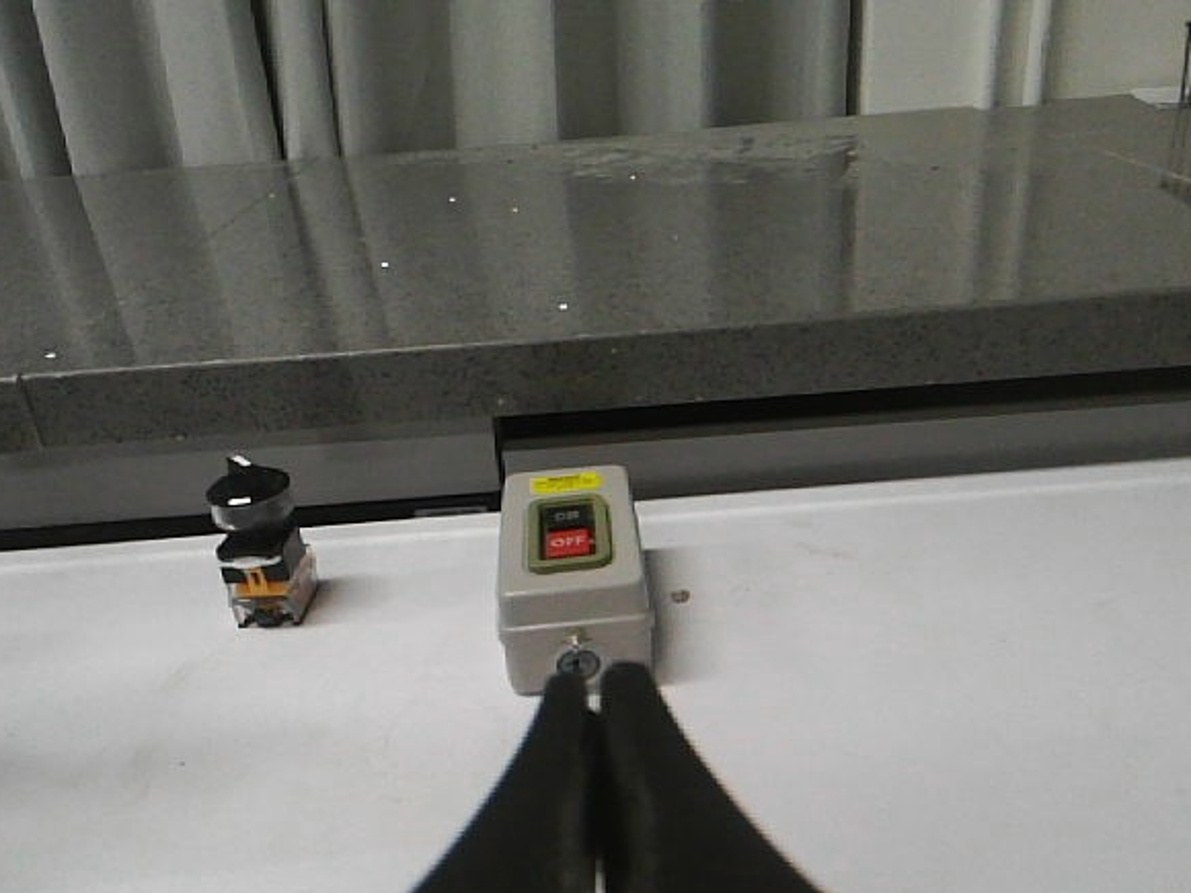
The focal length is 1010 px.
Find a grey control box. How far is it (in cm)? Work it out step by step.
Pixel: (569, 584)
Opposite edges: (497, 586), (644, 571)
Apparent span = sqrt((644 - 497)**2 + (586 - 571)**2) = 148 px
Physical span ~ 5.6 cm
Depth = focal length * physical span / apparent span = 1010 * 5.6 / 148 = 38.2 cm
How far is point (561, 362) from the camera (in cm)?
48.8
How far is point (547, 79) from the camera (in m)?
1.010
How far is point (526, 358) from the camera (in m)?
0.487
